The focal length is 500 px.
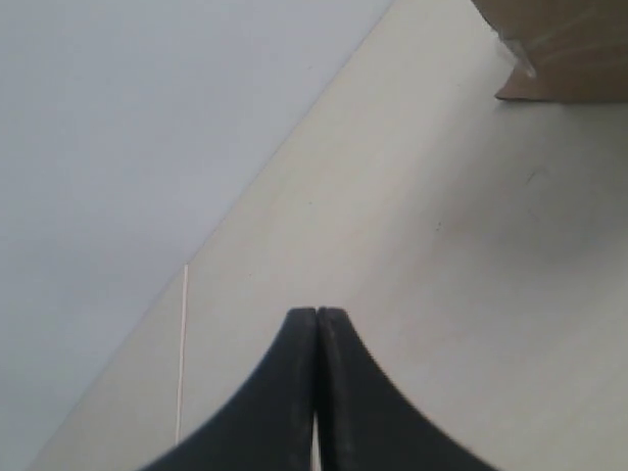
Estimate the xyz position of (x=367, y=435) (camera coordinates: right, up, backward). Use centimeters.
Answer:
(0.7, -2.7, -6.9)

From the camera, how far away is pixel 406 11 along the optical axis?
0.569 m

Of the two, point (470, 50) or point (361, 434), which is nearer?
point (361, 434)

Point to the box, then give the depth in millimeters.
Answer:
(563,39), 258 millimeters

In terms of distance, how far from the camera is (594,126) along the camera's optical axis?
291mm

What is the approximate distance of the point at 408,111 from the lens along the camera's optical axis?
46.6cm

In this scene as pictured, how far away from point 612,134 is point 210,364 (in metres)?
0.437

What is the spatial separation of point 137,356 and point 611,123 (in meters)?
0.689

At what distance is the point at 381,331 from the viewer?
0.360 m

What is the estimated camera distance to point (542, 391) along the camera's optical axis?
0.815 ft

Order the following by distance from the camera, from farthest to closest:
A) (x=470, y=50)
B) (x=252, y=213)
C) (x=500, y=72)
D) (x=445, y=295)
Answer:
(x=252, y=213)
(x=470, y=50)
(x=500, y=72)
(x=445, y=295)

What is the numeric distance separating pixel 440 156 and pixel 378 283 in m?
0.112

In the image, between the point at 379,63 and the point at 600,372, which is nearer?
the point at 600,372

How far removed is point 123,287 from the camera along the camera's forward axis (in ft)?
2.517

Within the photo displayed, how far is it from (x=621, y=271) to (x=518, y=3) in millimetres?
142

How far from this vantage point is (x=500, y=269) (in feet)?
0.983

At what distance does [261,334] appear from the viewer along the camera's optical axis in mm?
496

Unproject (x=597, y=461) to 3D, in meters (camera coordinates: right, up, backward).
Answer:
(0.119, -0.094, -0.217)
